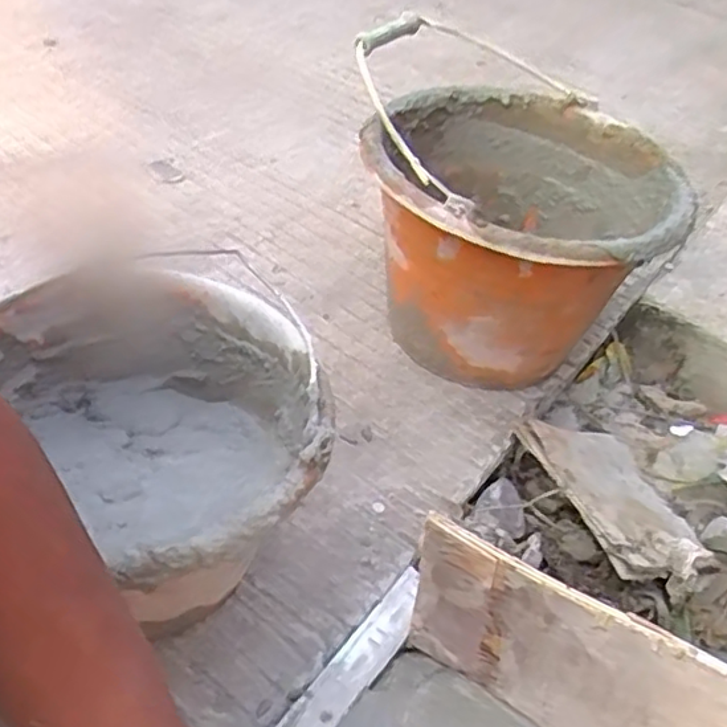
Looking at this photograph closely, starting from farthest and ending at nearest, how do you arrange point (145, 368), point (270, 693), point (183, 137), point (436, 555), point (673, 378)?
point (183, 137), point (673, 378), point (145, 368), point (270, 693), point (436, 555)

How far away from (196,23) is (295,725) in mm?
1159

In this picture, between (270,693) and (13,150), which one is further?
(13,150)

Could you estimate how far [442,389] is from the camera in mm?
694

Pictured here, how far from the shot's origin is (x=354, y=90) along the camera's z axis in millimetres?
1132

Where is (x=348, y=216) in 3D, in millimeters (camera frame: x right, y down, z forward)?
(-17, -175, 897)

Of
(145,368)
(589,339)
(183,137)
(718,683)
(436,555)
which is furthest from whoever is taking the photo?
(183,137)

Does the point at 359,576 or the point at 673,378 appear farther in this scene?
the point at 673,378

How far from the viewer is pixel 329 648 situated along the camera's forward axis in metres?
0.502

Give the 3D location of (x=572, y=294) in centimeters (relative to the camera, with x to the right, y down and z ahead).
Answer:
(16.4, -5.4, 58.8)

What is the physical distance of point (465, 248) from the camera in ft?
1.876

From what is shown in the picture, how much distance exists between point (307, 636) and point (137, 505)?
6.00 inches

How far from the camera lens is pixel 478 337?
25.52 inches

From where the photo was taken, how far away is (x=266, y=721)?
458 mm

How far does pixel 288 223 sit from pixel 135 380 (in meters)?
0.384

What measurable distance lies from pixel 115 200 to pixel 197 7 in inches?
24.63

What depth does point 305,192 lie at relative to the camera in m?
0.901

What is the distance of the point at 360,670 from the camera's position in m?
0.484

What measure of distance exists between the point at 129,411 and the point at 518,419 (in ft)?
1.143

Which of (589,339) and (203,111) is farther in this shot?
(203,111)

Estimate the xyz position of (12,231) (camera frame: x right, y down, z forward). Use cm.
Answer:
(-37.9, -14.3, 80.9)

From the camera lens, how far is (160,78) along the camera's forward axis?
107.1cm

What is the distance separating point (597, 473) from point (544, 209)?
0.280 metres
